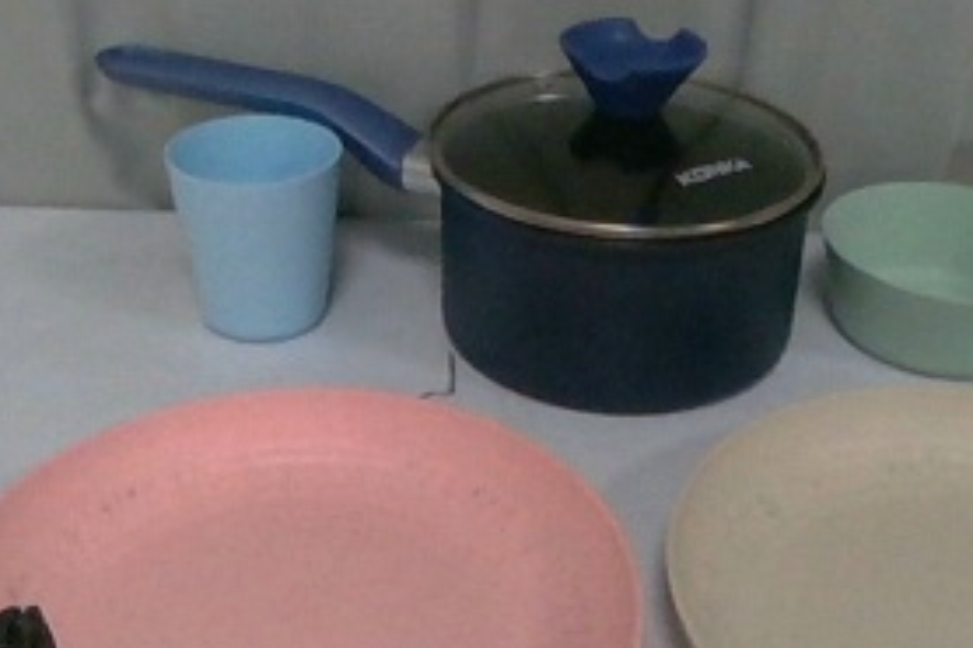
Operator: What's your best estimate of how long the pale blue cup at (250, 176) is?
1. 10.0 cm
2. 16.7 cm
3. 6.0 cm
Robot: 1
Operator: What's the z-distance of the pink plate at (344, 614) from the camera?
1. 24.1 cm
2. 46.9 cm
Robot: 2
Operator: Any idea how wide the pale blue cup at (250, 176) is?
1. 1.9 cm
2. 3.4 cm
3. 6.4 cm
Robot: 3
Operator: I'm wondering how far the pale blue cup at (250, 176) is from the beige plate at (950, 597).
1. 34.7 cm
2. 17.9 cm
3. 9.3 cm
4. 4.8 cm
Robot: 1
